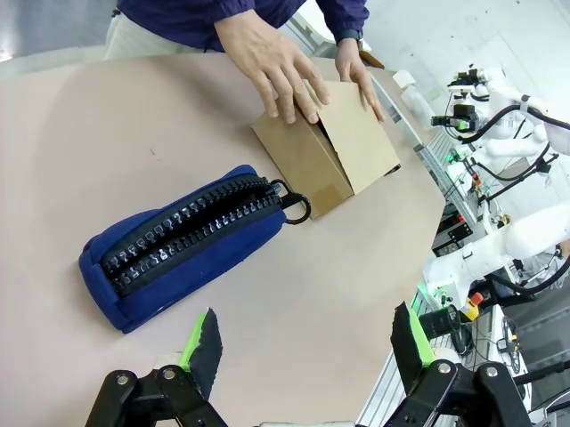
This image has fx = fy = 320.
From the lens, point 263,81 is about 0.390 metres away.
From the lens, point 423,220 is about 0.791 metres away.
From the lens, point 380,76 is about 1.830 metres away.
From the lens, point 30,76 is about 0.276 metres away.
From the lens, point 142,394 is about 0.082 metres away.
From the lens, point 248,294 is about 0.362 metres away.
